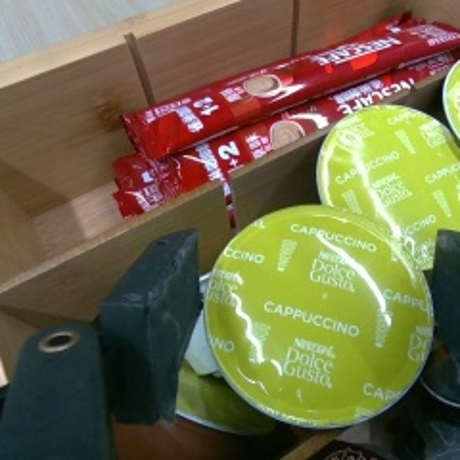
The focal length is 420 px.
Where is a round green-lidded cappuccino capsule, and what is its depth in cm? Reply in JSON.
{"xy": [317, 301], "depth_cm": 8.3}
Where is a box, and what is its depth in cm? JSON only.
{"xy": [4, 140], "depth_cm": 14.8}
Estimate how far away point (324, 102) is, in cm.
16.2
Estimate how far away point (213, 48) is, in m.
0.165
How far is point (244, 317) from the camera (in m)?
0.083
